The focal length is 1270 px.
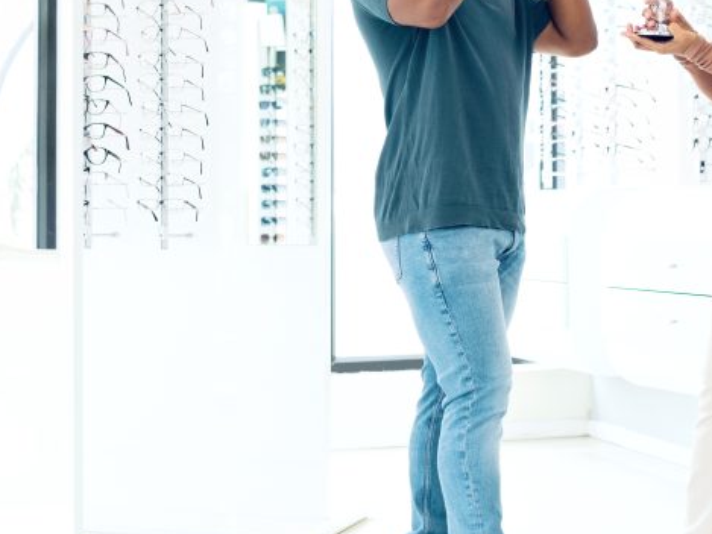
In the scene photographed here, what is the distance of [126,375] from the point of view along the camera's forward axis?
134 inches

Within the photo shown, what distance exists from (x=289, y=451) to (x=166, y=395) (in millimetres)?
357

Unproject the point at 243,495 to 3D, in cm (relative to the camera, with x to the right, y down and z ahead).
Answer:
(-29, 60, 338)

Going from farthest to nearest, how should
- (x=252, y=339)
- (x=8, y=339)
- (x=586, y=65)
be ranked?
(x=586, y=65) > (x=252, y=339) > (x=8, y=339)

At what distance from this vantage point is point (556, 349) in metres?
4.41

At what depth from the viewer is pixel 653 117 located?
4.44 meters

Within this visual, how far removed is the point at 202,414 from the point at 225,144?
0.71 meters

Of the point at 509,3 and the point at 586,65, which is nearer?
the point at 509,3

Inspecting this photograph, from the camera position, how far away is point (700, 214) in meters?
3.48

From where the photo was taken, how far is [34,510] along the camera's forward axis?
86.1 inches

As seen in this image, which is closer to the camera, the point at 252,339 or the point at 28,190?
the point at 28,190

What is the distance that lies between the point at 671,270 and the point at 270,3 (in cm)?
137

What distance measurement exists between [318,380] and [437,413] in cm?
70

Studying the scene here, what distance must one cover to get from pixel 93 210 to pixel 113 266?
161mm

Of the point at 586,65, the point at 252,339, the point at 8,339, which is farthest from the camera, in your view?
the point at 586,65

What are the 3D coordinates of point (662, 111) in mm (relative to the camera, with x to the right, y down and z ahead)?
(1090, -553, 4425)

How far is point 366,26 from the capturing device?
2499 mm

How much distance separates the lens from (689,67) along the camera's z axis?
256cm

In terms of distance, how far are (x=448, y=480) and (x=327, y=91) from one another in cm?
133

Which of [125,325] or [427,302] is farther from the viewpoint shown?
[125,325]

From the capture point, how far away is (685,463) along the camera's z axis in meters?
4.27

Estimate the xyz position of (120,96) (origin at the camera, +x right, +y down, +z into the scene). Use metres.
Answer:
(-0.62, -0.45, 3.39)

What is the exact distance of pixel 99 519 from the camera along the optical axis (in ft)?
11.3
